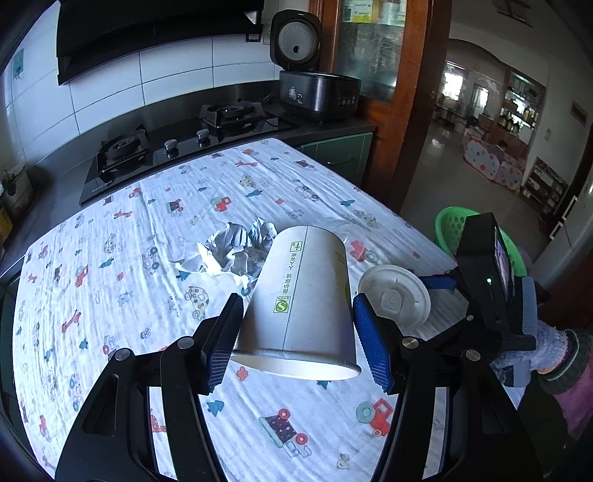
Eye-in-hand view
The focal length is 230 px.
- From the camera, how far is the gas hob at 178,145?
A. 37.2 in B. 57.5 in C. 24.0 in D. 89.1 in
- C. 24.0 in
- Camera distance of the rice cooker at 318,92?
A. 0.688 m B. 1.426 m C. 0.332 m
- A. 0.688 m
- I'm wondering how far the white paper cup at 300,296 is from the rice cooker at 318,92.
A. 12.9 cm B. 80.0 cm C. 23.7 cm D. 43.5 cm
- B. 80.0 cm
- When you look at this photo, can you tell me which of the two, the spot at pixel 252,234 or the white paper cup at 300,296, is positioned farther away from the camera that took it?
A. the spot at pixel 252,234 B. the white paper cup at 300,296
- A. the spot at pixel 252,234
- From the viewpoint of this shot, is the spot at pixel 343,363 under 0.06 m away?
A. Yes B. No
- B. No
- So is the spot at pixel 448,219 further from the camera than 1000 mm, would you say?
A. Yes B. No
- B. No
